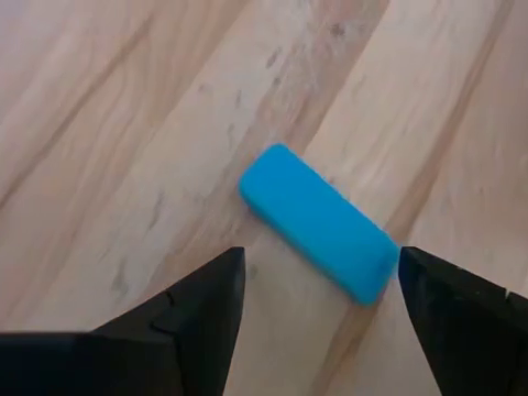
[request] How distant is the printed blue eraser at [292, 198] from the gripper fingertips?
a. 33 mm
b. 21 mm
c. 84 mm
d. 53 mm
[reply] b. 21 mm
